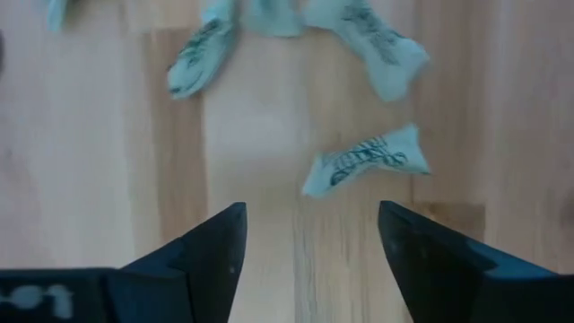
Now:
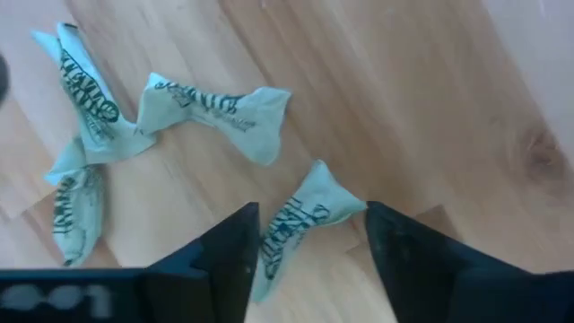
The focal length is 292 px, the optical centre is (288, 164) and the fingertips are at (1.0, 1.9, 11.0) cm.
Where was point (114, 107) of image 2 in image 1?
out of view
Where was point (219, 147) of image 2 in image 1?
[346, 67]
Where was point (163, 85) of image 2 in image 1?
out of view
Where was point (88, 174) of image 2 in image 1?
[231, 28]
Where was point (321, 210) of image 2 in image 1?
[401, 157]
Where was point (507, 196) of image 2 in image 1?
[535, 224]
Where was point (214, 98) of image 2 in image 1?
[383, 25]
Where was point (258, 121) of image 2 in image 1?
[400, 63]
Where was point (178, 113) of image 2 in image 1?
[337, 22]
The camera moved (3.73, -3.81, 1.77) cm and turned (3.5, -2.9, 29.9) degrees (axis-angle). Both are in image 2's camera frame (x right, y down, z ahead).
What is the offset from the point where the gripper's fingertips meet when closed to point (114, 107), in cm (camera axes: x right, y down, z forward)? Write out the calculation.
Match in image 1: out of view, so can't triangulate
Estimated depth ≈ 11.2 cm
Right of the camera = (x - centre x) * depth / focal length = (114 - 288) * 11.2 / 292 = -6.7 cm
Down from the camera = (y - centre y) * depth / focal length = (107 - 164) * 11.2 / 292 = -2.2 cm
Offset = (right, down, depth) - fingertips = (-6.7, -2.2, 11.2) - (1.0, 1.9, 11.0) = (-7.7, -4.1, 0.2) cm
Between the fingers? no
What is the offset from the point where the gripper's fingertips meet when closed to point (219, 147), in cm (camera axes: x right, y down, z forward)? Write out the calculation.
Match in image 1: (346, 67)
Lens distortion: small
Corrected for the turn = (346, 67) rotated by (-3.5, 2.9, -29.9) degrees = (308, 66)
Shift in x = 308 - 219 = 89 px
Pixels from centre = 308 - 288 = 20 px
Depth = (focal length * move right - pixels from centre * move ahead) / shift = (292 * 3.73 - 20 * 1.77) / 89 = (1089.16 - 35.4) / 89 = 1053.76 / 89 = 11.8 cm
Right of the camera = (x - centre x) * depth / focal length = (219 - 288) * 11.8 / 292 = -2.8 cm
Down from the camera = (y - centre y) * depth / focal length = (147 - 164) * 11.8 / 292 = -0.7 cm
Offset = (right, down, depth) - fingertips = (-2.8, -0.7, 11.8) - (1.0, 1.9, 11.0) = (-3.8, -2.6, 0.8) cm
Between the fingers? no
